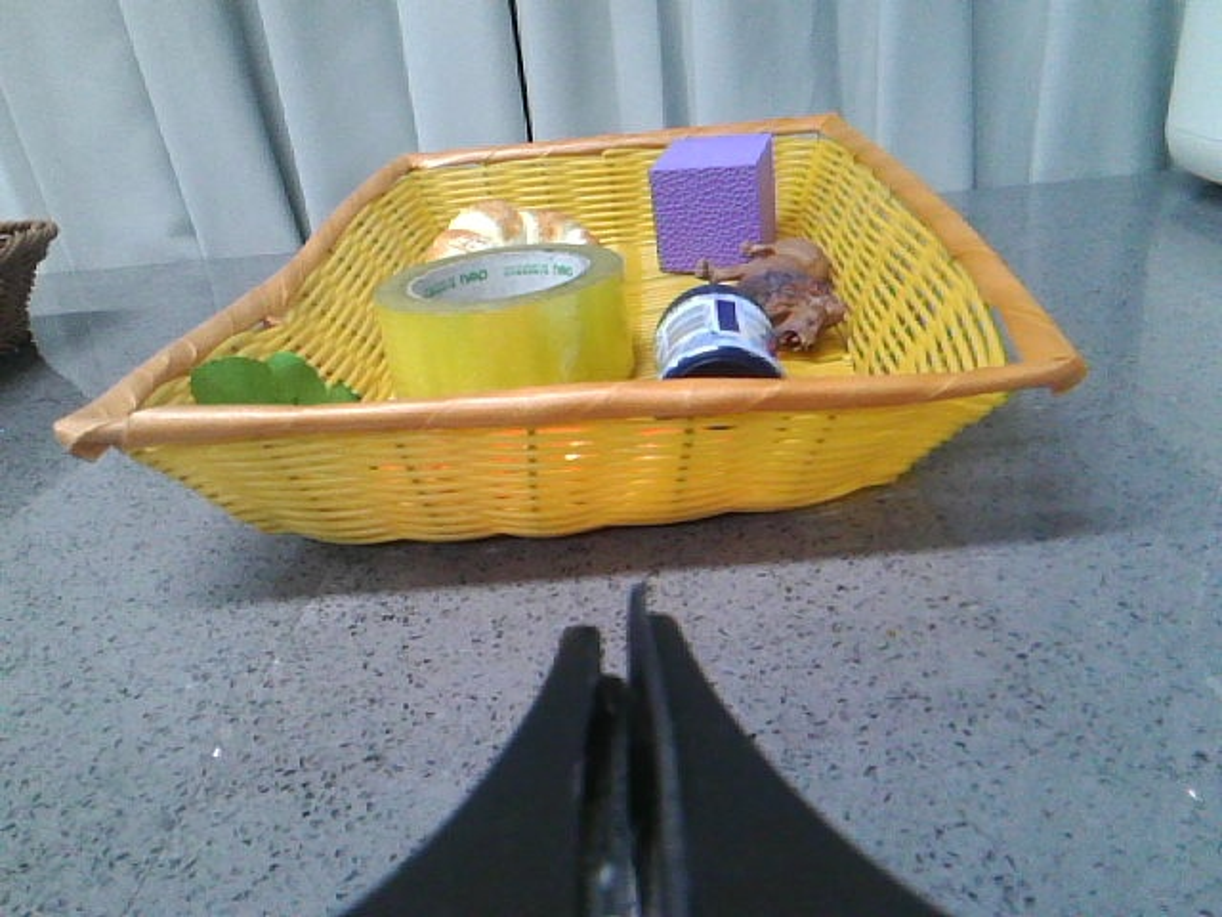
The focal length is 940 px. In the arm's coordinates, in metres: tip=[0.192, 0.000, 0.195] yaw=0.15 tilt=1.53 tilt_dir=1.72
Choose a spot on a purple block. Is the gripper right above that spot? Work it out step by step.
Purple block: at (713, 203)
Where the gripper would land: below the image
Gap right in the image ≈ 0.053 m
Gap up in the image ≈ 0.427 m
Image right, in the arm's axes = (cos(yaw), sin(yaw)) = (cos(0.15), sin(0.15)) = (0.989, 0.149)
Image up, in the arm's axes = (-sin(yaw), cos(yaw)) = (-0.149, 0.989)
Move = gap right × image right + gap up × image up = 0.053 × (0.989, 0.149) + 0.427 × (-0.149, 0.989) = (-0.011, 0.430) m
New position = tip + move = (0.192, 0.000) + (-0.011, 0.430) = (0.181, 0.430) m
Distance to move = √((-0.011)² + 0.430²) = 0.430 m
Lined up (within 0.02 m)? 0.430 ≥ 0.02, so no
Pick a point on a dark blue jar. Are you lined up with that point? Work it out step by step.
Dark blue jar: at (716, 337)
Where the gripper would land: below the image
Gap right in the image ≈ 0.032 m
Gap up in the image ≈ 0.214 m
Image right, in the arm's axes = (cos(yaw), sin(yaw)) = (cos(0.15), sin(0.15)) = (0.989, 0.149)
Image up, in the arm's axes = (-sin(yaw), cos(yaw)) = (-0.149, 0.989)
Move = gap right × image right + gap up × image up = 0.032 × (0.989, 0.149) + 0.214 × (-0.149, 0.989) = (0.000, 0.216) m
New position = tip + move = (0.192, 0.000) + (0.000, 0.216) = (0.192, 0.216) m
Distance to move = √(0.000² + 0.216²) = 0.216 m
Lined up (within 0.02 m)? 0.216 ≥ 0.02, so no
